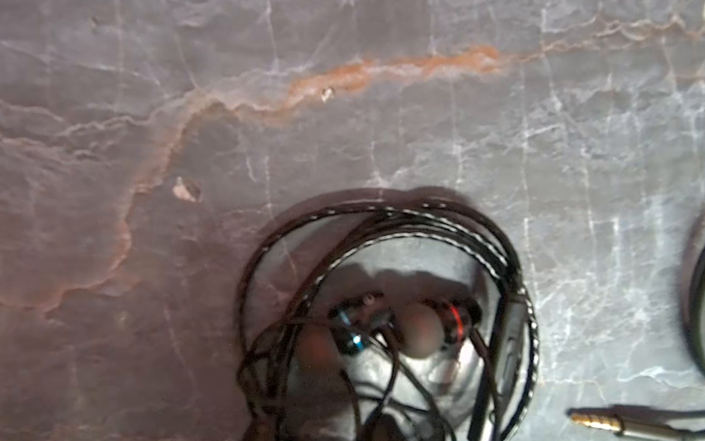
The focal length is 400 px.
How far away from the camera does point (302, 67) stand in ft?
0.302

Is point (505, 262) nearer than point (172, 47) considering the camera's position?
No

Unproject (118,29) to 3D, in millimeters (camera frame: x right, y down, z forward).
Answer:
(-51, -39, 82)

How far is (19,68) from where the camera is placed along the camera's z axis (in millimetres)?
79

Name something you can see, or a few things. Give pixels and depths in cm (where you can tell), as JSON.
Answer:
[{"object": "grey marbled tabletop", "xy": [2, 97], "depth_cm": 7.9}, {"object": "black braided-cable earphone coil", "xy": [421, 331]}]

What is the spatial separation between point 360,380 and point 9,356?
0.083 meters

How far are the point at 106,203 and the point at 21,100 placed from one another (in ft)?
0.086

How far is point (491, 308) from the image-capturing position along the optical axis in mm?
113

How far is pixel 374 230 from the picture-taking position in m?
0.100

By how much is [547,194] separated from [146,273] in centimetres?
10.3

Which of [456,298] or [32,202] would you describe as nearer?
[32,202]

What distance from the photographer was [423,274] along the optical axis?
0.107 m

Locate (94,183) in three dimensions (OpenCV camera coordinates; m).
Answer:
(-0.058, -0.008, 0.086)

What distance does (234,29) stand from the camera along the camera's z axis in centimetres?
8.7

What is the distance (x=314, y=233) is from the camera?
0.098 metres

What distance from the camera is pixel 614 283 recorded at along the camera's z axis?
120 mm

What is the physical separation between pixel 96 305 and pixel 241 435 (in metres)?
0.047
